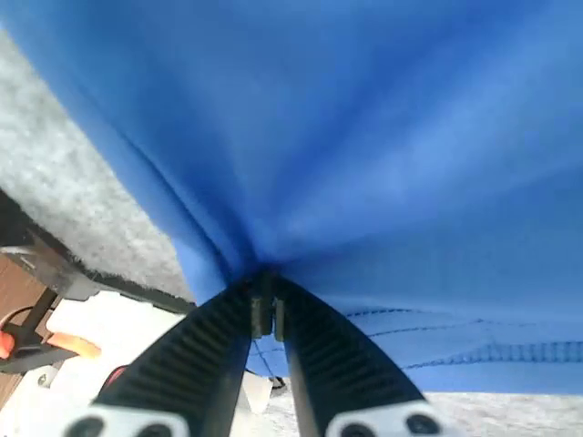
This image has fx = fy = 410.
The depth of point (452, 172) is 7.7 cm.
In this image, the depth of point (176, 129) is roughly 8.4 cm.
The depth of point (382, 158) is 7.9 cm.
From the lens, point (106, 174) is about 10.9 cm away.
Measured from the camera, point (523, 158) is 7.1 cm away.
Straight-line distance, point (382, 158) to point (176, 129): 4.2 cm.
